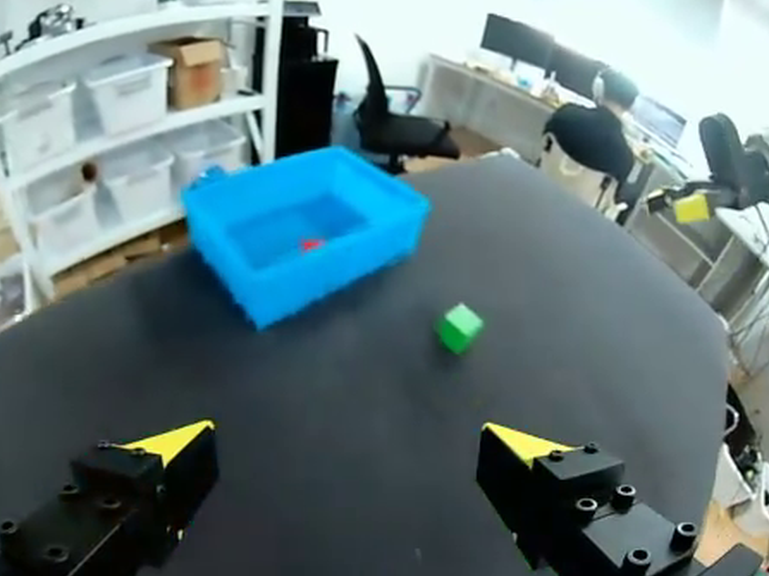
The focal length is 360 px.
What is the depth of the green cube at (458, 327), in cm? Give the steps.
Real size ≈ 4.0 cm
Edge pixels: (444, 343), (473, 313)
Size in the image = √((473 − 444)² + (343 − 313)²) = 42 px
Depth = focal length × real size / size in the image = 360 × 4.0 / 42 = 34.3 cm
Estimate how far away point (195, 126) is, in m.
1.452
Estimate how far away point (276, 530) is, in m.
0.211
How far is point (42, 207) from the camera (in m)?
1.007
